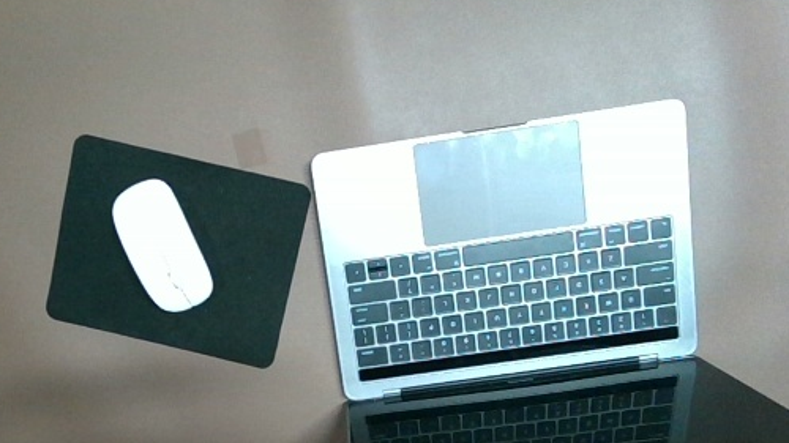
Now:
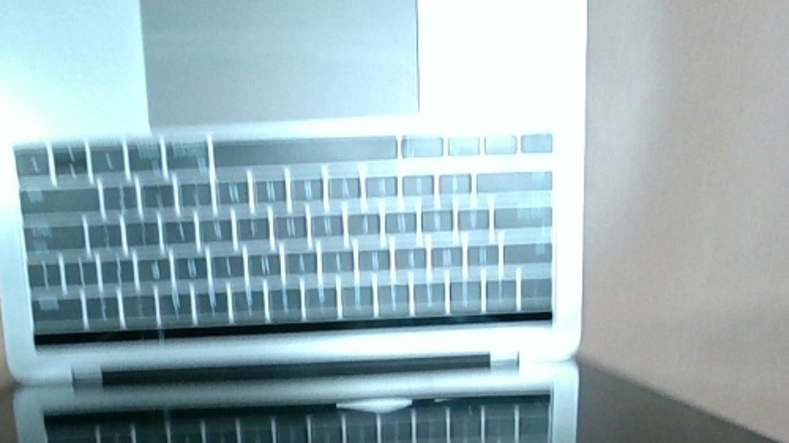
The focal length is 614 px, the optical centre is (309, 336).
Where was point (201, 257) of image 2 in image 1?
[457, 315]
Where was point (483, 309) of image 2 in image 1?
[633, 329]
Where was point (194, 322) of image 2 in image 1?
[455, 354]
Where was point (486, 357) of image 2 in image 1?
[636, 358]
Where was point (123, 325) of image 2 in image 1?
[412, 360]
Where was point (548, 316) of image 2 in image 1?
[675, 329]
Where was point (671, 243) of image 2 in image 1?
[750, 277]
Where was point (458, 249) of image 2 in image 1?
[615, 294]
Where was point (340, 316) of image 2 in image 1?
[543, 341]
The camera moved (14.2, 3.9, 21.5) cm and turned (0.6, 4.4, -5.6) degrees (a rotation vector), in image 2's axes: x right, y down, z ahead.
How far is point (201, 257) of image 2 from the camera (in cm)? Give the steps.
Match in image 1: (457, 315)
Lens distortion: small
Corrected for the turn = (457, 315) rotated by (-0.6, -4.4, 5.6) degrees = (409, 334)
Disparity in x = 409 - 201 = 208 px
Pixels from centre = 409 - 309 = 100 px
Depth = (focal length * move right - pixels from centre * move ahead) / disparity = (614 * 14.2 - 100 * 21.5) / 208 = (8718.8 - 2150) / 208 = 6568.8 / 208 = 31.6 cm
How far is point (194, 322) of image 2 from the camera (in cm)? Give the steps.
Match in image 1: (455, 354)
Lens distortion: small
Corrected for the turn = (455, 354) rotated by (-0.6, -4.4, 5.6) degrees = (403, 372)
Disparity in x = 403 - 194 = 209 px
Pixels from centre = 403 - 309 = 94 px
Depth = (focal length * move right - pixels from centre * move ahead) / disparity = (614 * 14.2 - 94 * 21.5) / 209 = (8718.8 - 2021) / 209 = 6697.8 / 209 = 32.0 cm
